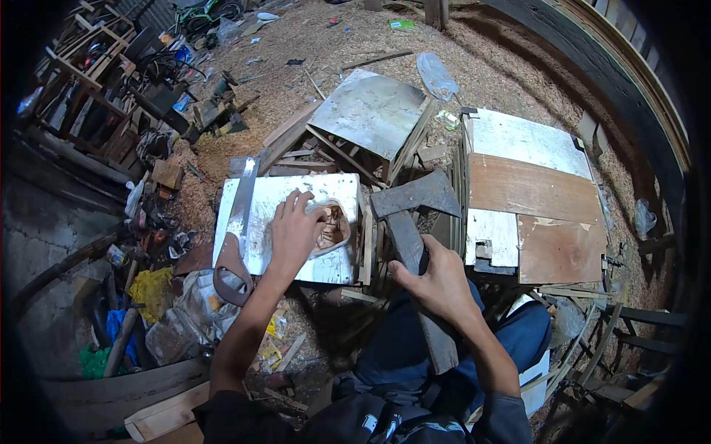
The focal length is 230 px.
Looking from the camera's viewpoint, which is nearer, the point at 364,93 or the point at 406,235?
the point at 406,235

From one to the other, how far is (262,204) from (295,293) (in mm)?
395

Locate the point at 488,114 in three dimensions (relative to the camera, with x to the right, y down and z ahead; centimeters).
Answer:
(33.3, -26.1, 43.1)

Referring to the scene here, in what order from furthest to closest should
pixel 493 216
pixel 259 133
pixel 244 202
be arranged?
pixel 259 133 → pixel 244 202 → pixel 493 216

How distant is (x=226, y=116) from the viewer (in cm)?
88.6

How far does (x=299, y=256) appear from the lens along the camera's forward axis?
356mm

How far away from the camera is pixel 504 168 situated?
1.246 ft

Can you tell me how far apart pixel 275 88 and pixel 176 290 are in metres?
1.141

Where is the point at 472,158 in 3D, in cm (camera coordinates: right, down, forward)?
(24.8, -12.9, 40.2)

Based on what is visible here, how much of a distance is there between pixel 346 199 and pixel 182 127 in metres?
0.868

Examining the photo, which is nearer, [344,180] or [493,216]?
[493,216]

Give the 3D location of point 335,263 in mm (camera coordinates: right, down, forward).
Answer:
(-29, 79, 436)

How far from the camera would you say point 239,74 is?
118.3cm

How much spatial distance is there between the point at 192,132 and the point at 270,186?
0.713m

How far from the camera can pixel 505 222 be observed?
354 mm

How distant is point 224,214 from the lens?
48.8 centimetres

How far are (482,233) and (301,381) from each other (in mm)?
770

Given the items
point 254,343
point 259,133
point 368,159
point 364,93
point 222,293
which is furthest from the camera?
point 259,133

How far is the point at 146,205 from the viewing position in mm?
888

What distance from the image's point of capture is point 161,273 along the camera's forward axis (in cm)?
78.0

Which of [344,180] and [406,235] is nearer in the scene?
[406,235]

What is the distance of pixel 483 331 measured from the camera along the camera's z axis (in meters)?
0.231

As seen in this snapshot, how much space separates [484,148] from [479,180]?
9.4 centimetres
